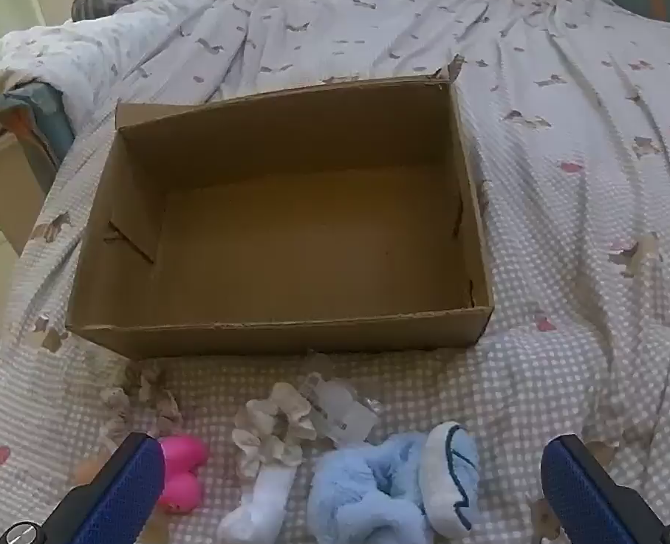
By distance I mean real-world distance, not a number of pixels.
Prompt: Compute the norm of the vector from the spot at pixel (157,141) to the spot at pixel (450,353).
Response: 12 in

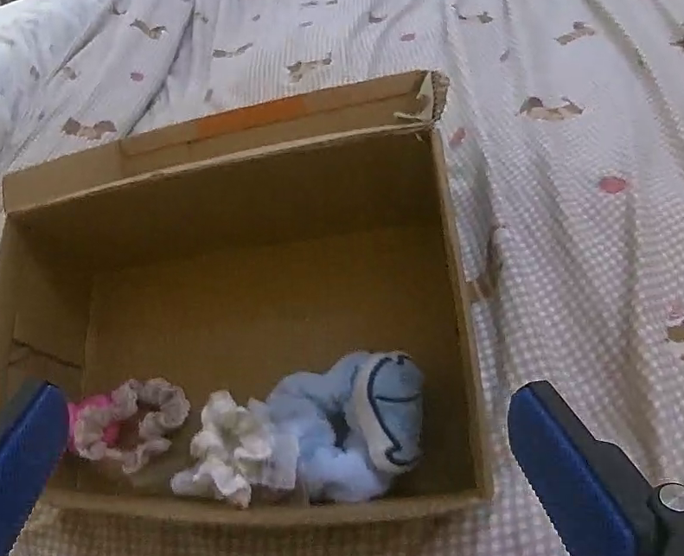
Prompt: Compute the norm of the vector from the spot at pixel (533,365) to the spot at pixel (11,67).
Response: 32 in

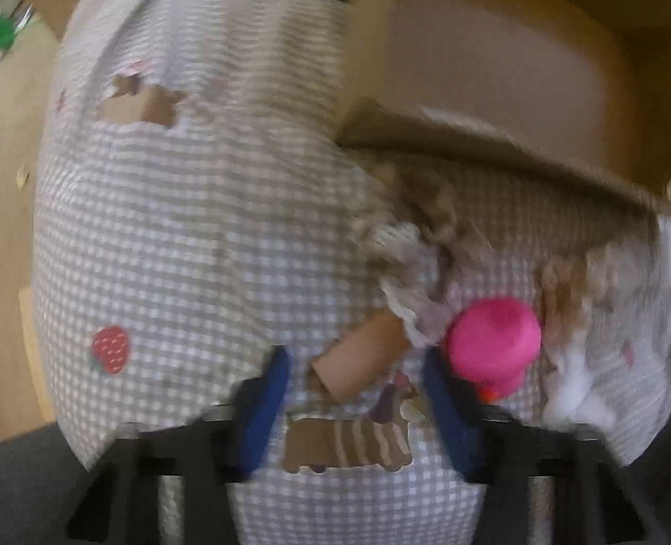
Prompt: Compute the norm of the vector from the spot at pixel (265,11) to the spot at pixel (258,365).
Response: 10 in

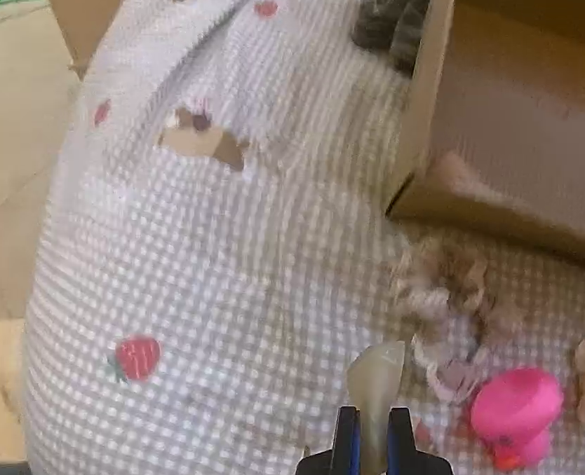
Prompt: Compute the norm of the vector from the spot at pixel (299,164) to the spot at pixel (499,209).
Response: 5 in

